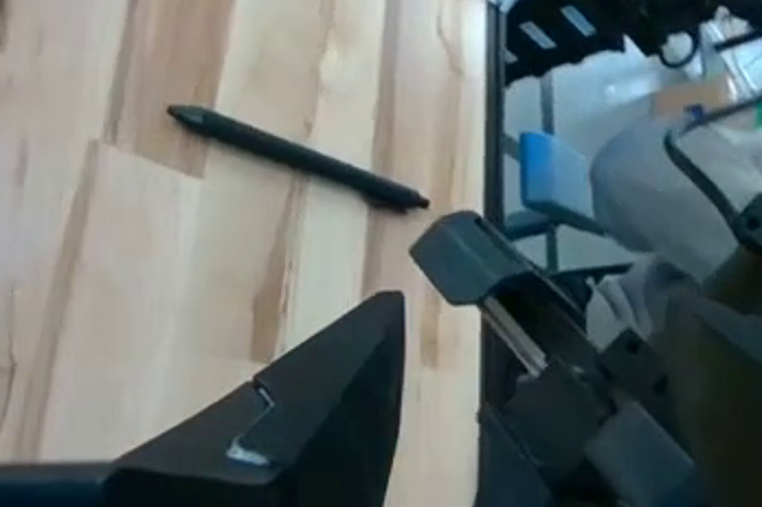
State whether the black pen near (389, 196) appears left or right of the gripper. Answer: Should be left.
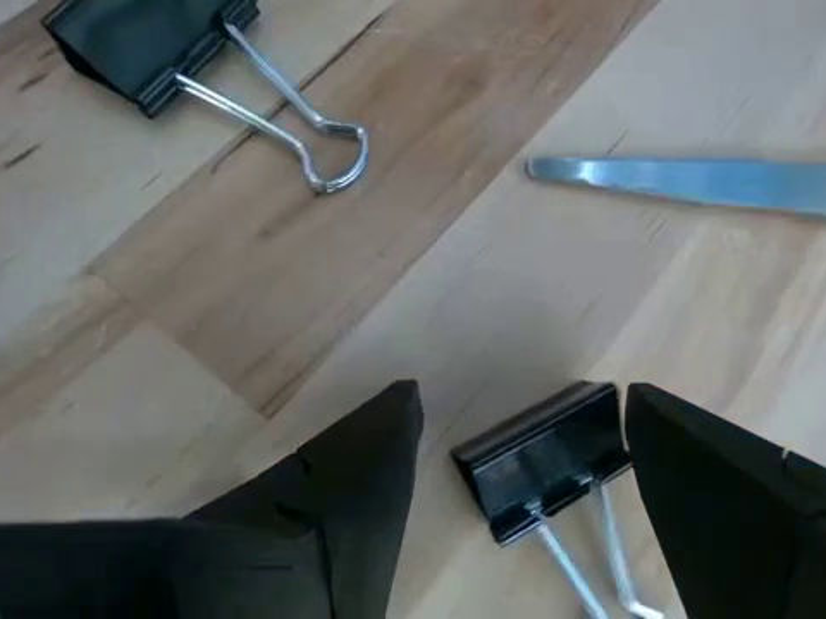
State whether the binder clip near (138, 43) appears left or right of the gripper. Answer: Should be left.
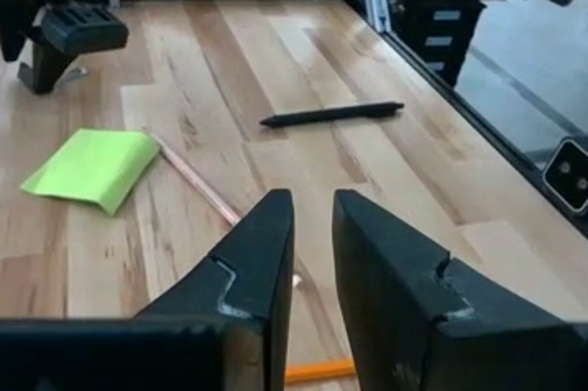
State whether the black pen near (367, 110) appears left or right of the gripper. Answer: Should be right.
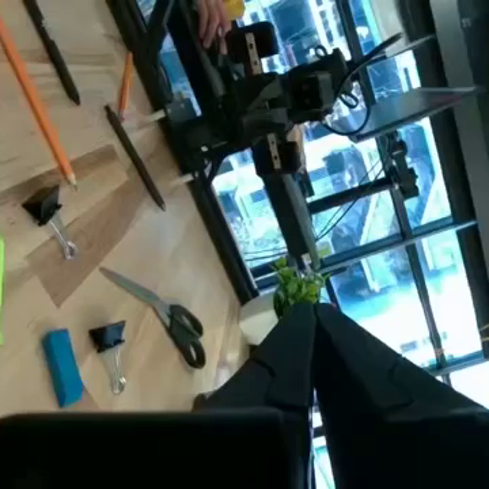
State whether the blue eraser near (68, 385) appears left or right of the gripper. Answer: Should be left.
